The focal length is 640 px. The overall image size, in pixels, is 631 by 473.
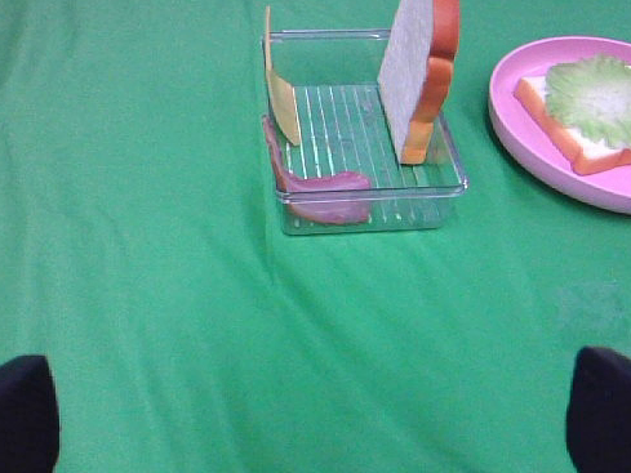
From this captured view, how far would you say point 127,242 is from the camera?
444mm

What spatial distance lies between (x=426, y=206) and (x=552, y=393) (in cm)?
14.7

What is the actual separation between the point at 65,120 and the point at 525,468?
42.3cm

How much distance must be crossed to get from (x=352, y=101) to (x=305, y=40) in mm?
66

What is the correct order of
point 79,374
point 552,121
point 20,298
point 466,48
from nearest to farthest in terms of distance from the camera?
point 79,374 < point 20,298 < point 552,121 < point 466,48

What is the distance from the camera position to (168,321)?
0.407 m

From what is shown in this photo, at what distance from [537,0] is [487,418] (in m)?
0.489

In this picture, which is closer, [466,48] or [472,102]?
[472,102]

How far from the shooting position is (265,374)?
388 mm

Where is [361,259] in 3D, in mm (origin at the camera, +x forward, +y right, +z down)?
(448, 33, 16)

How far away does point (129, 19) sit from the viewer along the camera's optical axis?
614mm

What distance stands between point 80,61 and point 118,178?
0.154 meters

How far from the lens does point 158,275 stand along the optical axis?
429mm

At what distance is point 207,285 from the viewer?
0.426 m

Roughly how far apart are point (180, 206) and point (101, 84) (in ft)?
0.529

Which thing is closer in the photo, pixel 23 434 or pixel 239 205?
pixel 23 434

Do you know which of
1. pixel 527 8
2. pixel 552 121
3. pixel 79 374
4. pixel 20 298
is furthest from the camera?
pixel 527 8

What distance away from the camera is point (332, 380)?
0.387 m

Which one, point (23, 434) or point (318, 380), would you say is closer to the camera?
point (23, 434)

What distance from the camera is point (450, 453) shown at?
364 mm

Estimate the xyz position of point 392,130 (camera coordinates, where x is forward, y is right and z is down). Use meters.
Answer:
(0.521, 0.063, -0.087)

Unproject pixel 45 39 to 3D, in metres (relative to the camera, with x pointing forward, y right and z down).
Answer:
(0.585, -0.247, -0.181)

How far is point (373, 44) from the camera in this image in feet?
1.811
